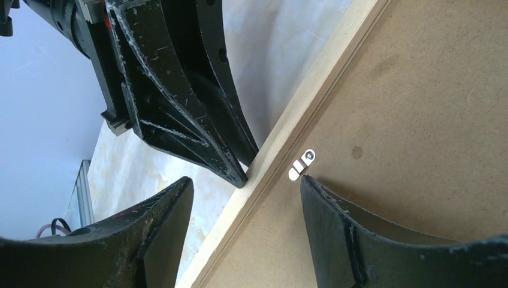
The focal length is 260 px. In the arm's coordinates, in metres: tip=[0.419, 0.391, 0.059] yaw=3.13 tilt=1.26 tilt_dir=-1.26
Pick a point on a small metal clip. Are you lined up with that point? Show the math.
Small metal clip: pixel (302, 162)
Going straight down, the gripper lands at: (278, 185)
Error right in the picture ≈ 0.021 m
Error up in the picture ≈ 0.011 m
Picture right, in the arm's axes = (cos(yaw), sin(yaw)) = (cos(3.13), sin(3.13)) = (-1.000, 0.012)
Picture up, in the arm's axes = (-sin(yaw), cos(yaw)) = (-0.012, -1.000)
Move = error right · picture right + error up · picture up = 0.021 · (-1.000, 0.012) + 0.011 · (-0.012, -1.000) = (-0.021, -0.011) m
Goal = tip + move = (0.419, 0.391) + (-0.021, -0.011) = (0.398, 0.380) m
Length of the move = √((-0.021)² + (-0.011)²) = 0.024 m
Lined up (within 0.02 m)? 0.024 ≥ 0.02, so no
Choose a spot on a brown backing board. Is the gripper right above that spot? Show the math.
Brown backing board: pixel (406, 132)
Going straight down, the gripper lands at: (278, 185)
Error right in the picture ≈ 0.079 m
Error up in the picture ≈ 0.017 m
Picture right, in the arm's axes = (cos(yaw), sin(yaw)) = (cos(3.13), sin(3.13)) = (-1.000, 0.012)
Picture up, in the arm's axes = (-sin(yaw), cos(yaw)) = (-0.012, -1.000)
Move = error right · picture right + error up · picture up = 0.079 · (-1.000, 0.012) + 0.017 · (-0.012, -1.000) = (-0.079, -0.016) m
Goal = tip + move = (0.419, 0.391) + (-0.079, -0.016) = (0.340, 0.375) m
Length of the move = √((-0.079)² + (-0.016)²) = 0.081 m
Lined up (within 0.02 m)? 0.081 ≥ 0.02, so no
